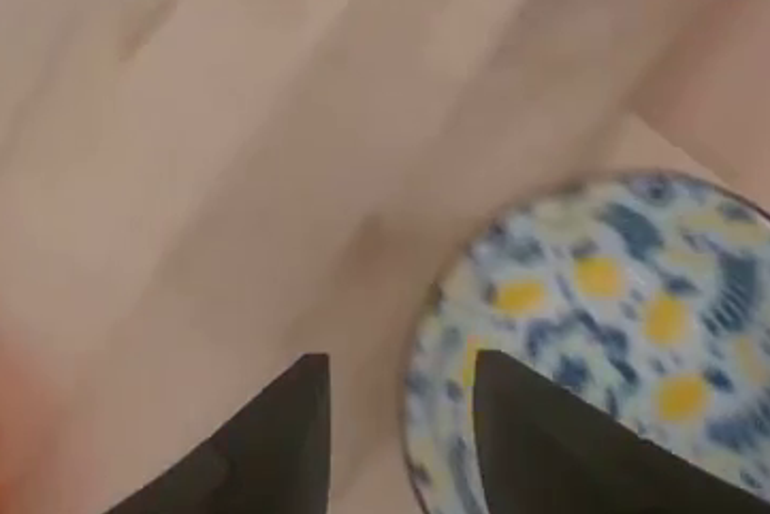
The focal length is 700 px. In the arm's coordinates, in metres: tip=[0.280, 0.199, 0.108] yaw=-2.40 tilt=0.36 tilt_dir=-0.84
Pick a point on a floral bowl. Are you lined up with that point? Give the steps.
Floral bowl: at (647, 333)
Spot straight below the gripper: (372, 318)
Gap right in the image ≈ 0.087 m
Gap up in the image ≈ -0.004 m
Image right, in the arm's axes = (cos(yaw), sin(yaw)) = (cos(-2.40), sin(-2.40)) = (-0.737, -0.675)
Image up, in the arm's axes = (-sin(yaw), cos(yaw)) = (0.675, -0.737)
Move = gap right * image right + gap up * image up = 0.087 * (-0.737, -0.675) + (-0.004) * (0.675, -0.737) = (-0.067, -0.056) m
Target = tip + move = (0.280, 0.199) + (-0.067, -0.056) = (0.213, 0.143) m
Distance to move = sqrt((-0.067)^2 + (-0.056)^2) = 0.087 m
Lined up (within 0.02 m)? 0.087 >= 0.02, so no
